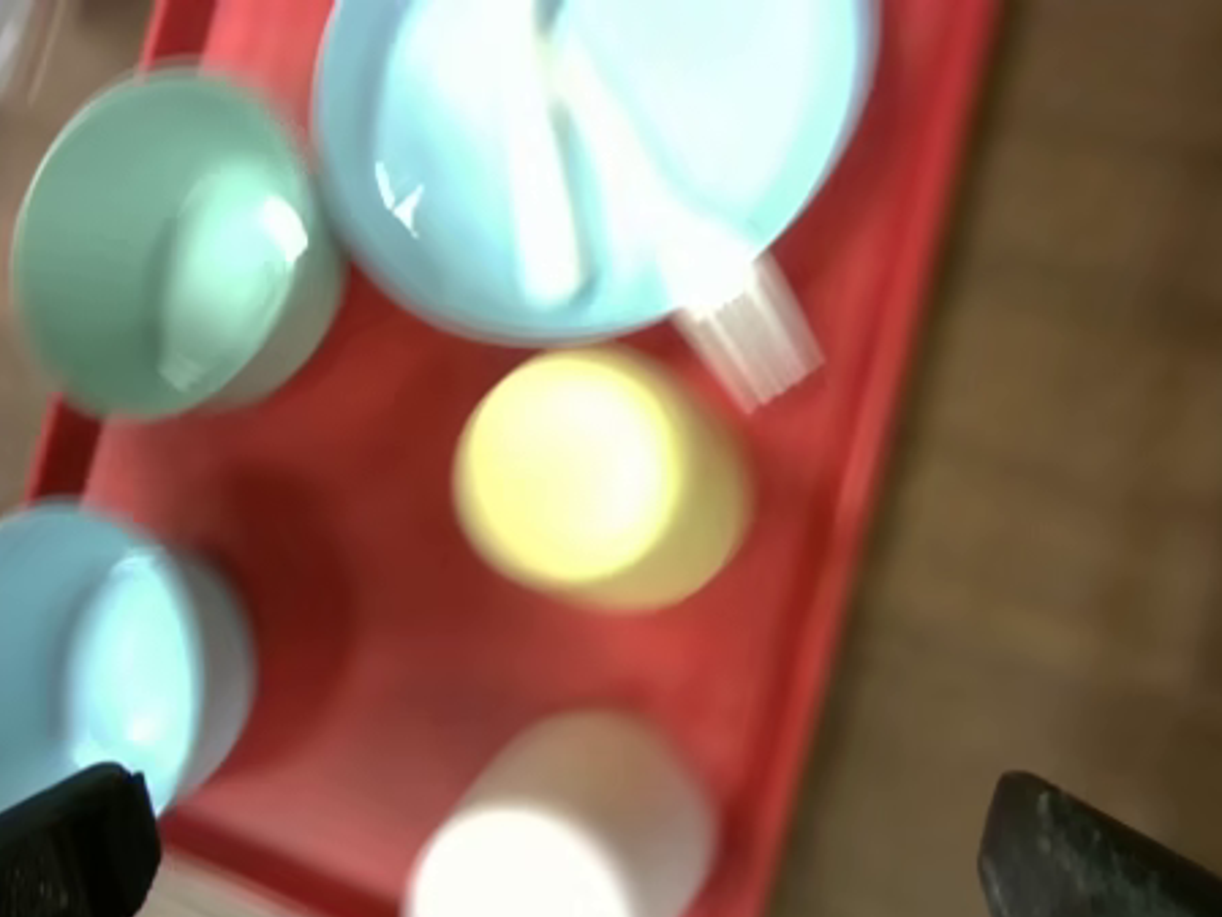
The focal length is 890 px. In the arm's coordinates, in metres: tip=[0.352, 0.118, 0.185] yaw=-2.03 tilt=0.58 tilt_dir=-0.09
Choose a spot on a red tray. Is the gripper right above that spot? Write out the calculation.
Red tray: at (420, 657)
Where the gripper would land: (702, 659)
Gap right in the picture ≈ -0.097 m
Gap up in the picture ≈ -0.002 m
Picture right, in the arm's axes = (cos(yaw), sin(yaw)) = (cos(-2.03), sin(-2.03)) = (-0.443, -0.896)
Picture up, in the arm's axes = (-sin(yaw), cos(yaw)) = (0.896, -0.443)
Move = gap right × picture right + gap up × picture up = -0.097 × (-0.443, -0.896) + (-0.002) × (0.896, -0.443) = (0.041, 0.088) m
New position = tip + move = (0.352, 0.118) + (0.041, 0.088) = (0.393, 0.206) m
Distance to move = √(0.041² + 0.088²) = 0.097 m
Lined up (within 0.02 m)? 0.097 ≥ 0.02, so no
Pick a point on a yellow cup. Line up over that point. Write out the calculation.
Yellow cup: at (602, 488)
Where the gripper would land: (702, 659)
Gap right in the picture ≈ -0.016 m
Gap up in the picture ≈ 0.047 m
Picture right, in the arm's axes = (cos(yaw), sin(yaw)) = (cos(-2.03), sin(-2.03)) = (-0.443, -0.896)
Picture up, in the arm's axes = (-sin(yaw), cos(yaw)) = (0.896, -0.443)
Move = gap right × picture right + gap up × picture up = -0.016 × (-0.443, -0.896) + 0.047 × (0.896, -0.443) = (0.049, -0.006) m
New position = tip + move = (0.352, 0.118) + (0.049, -0.006) = (0.401, 0.112) m
Distance to move = √(0.049² + (-0.006)²) = 0.049 m
Lined up to begin with (within 0.02 m)? 0.049 ≥ 0.02, so no
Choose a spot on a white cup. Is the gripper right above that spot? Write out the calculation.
White cup: at (564, 861)
Where the gripper would land: (702, 659)
Gap right in the picture ≈ -0.025 m
Gap up in the picture ≈ -0.039 m
Picture right, in the arm's axes = (cos(yaw), sin(yaw)) = (cos(-2.03), sin(-2.03)) = (-0.443, -0.896)
Picture up, in the arm's axes = (-sin(yaw), cos(yaw)) = (0.896, -0.443)
Move = gap right × picture right + gap up × picture up = -0.025 × (-0.443, -0.896) + (-0.039) × (0.896, -0.443) = (-0.024, 0.040) m
New position = tip + move = (0.352, 0.118) + (-0.024, 0.040) = (0.328, 0.158) m
Distance to move = √((-0.024)² + 0.040²) = 0.047 m
Lined up (within 0.02 m)? 0.047 ≥ 0.02, so no
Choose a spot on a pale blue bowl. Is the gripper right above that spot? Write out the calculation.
Pale blue bowl: at (747, 131)
Where the gripper would land: (702, 659)
Gap right in the picture ≈ 0.017 m
Gap up in the picture ≈ 0.171 m
Picture right, in the arm's axes = (cos(yaw), sin(yaw)) = (cos(-2.03), sin(-2.03)) = (-0.443, -0.896)
Picture up, in the arm's axes = (-sin(yaw), cos(yaw)) = (0.896, -0.443)
Move = gap right × picture right + gap up × picture up = 0.017 × (-0.443, -0.896) + 0.171 × (0.896, -0.443) = (0.146, -0.091) m
New position = tip + move = (0.352, 0.118) + (0.146, -0.091) = (0.498, 0.027) m
Distance to move = √(0.146² + (-0.091)²) = 0.172 m
Lined up (within 0.02 m)? 0.172 ≥ 0.02, so no
